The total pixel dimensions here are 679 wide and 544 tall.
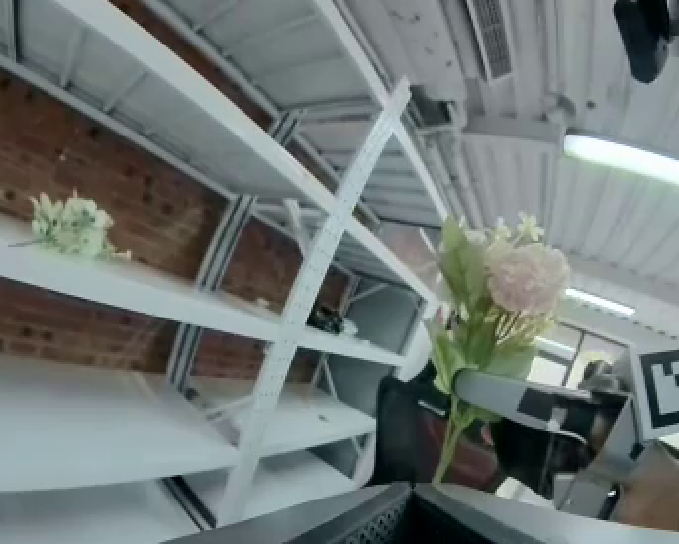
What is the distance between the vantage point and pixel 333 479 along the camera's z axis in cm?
150.2

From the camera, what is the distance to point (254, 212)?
1415mm

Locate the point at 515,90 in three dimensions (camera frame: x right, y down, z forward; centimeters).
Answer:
(105.7, -124.3, 165.5)

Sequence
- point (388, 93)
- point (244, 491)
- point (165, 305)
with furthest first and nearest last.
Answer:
point (388, 93) > point (244, 491) > point (165, 305)

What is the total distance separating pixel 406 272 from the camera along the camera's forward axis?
1428mm

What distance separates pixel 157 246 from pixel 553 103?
188.4cm

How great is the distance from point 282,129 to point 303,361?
52.15 inches

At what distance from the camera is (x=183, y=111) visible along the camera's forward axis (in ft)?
2.149

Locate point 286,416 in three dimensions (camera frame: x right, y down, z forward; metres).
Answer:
(-0.259, 0.631, 1.244)

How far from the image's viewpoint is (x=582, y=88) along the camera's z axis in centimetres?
133.0

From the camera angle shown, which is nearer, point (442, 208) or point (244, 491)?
point (244, 491)

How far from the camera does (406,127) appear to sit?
6.693 feet

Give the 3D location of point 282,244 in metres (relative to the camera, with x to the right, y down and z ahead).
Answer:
(-0.309, -0.152, 1.663)

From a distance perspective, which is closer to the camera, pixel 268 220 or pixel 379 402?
pixel 379 402

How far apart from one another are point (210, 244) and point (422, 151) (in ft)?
5.262

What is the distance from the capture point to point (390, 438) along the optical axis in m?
0.874

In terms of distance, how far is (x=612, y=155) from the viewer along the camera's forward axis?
3.946 feet

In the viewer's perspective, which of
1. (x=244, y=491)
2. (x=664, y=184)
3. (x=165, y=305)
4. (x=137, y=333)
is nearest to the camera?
(x=165, y=305)

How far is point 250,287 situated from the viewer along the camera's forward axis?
157.2 centimetres

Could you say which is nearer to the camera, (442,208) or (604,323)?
(442,208)

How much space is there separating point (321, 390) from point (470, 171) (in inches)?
93.46

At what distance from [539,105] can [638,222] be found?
143.0 cm

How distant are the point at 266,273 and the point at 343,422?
88.1cm
